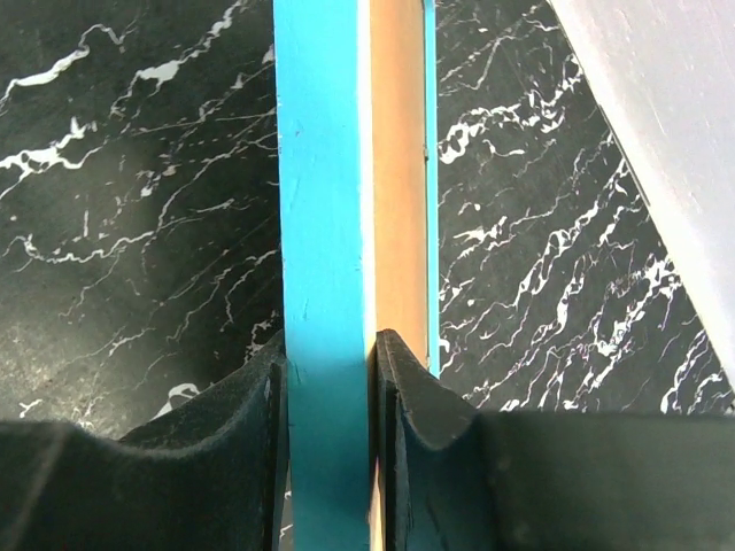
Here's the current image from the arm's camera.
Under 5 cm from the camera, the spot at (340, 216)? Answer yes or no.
no

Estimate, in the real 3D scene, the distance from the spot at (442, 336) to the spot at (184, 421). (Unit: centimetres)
40 cm

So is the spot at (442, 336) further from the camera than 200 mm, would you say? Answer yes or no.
yes

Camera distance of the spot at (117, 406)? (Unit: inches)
14 in

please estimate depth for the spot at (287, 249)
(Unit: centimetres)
11 cm

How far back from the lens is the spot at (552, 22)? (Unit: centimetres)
50 cm

